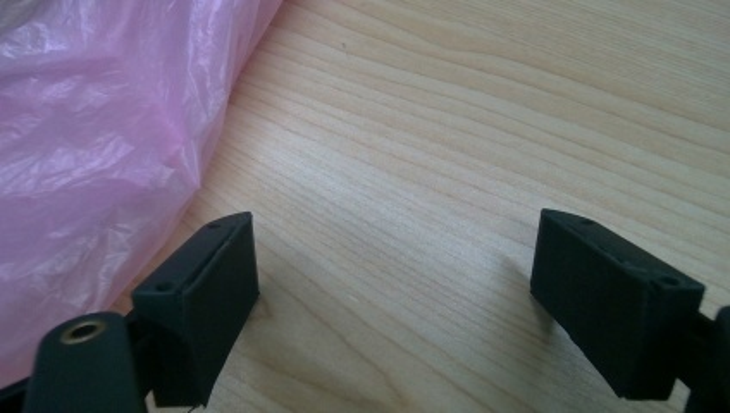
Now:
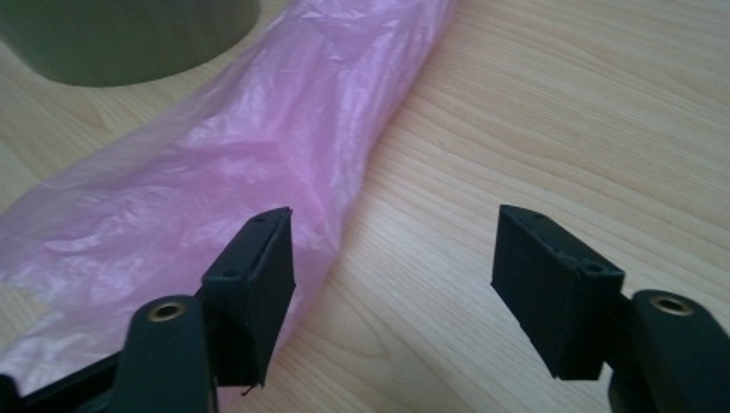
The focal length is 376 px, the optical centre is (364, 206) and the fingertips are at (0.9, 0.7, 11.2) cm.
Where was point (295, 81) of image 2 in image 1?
out of view
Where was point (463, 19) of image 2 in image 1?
out of view
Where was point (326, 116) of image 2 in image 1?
[177, 13]
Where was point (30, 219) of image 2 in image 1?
out of view
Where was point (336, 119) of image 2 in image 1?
[188, 15]
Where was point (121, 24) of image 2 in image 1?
out of view
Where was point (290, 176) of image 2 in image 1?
[136, 98]
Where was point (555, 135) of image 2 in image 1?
[482, 25]
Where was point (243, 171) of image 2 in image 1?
[65, 95]
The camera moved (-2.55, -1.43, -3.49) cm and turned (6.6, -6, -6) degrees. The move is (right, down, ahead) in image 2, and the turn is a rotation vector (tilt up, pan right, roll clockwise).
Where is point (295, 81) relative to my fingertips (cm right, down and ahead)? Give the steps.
In image 1: out of view, so can't triangulate
Depth ≈ 19.9 cm
Right of the camera = (x − centre x) × depth / focal length = (295 − 364) × 19.9 / 376 = -3.7 cm
Down from the camera = (y − centre y) × depth / focal length = (81 − 206) × 19.9 / 376 = -6.6 cm
From the fingertips = (right, down, depth) − fingertips = (-3.7, -6.6, 19.9) − (0.9, 0.7, 11.2) = (-4.6, -7.3, 8.7) cm
Between the fingers? no
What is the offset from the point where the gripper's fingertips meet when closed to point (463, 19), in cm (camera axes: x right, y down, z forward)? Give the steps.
In image 1: out of view, so can't triangulate
Depth ≈ 26.7 cm
Right of the camera = (x − centre x) × depth / focal length = (463 − 364) × 26.7 / 376 = 7.0 cm
Down from the camera = (y − centre y) × depth / focal length = (19 − 206) × 26.7 / 376 = -13.3 cm
From the fingertips = (right, down, depth) − fingertips = (7.0, -13.3, 26.7) − (0.9, 0.7, 11.2) = (6.1, -14.0, 15.5) cm
Between the fingers? no
